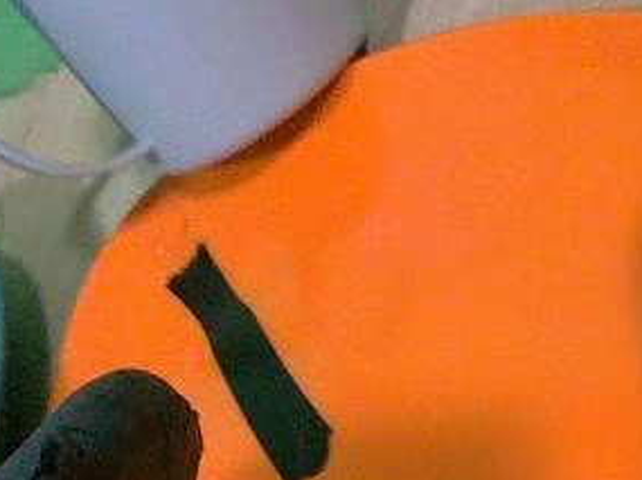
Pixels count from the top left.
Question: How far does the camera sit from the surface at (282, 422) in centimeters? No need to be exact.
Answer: 23 cm

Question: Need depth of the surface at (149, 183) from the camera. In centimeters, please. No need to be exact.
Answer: 34 cm

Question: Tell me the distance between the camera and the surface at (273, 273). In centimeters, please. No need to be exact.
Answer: 26 cm

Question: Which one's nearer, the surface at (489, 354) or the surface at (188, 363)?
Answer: the surface at (489, 354)

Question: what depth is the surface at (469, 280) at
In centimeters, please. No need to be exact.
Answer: 21 cm

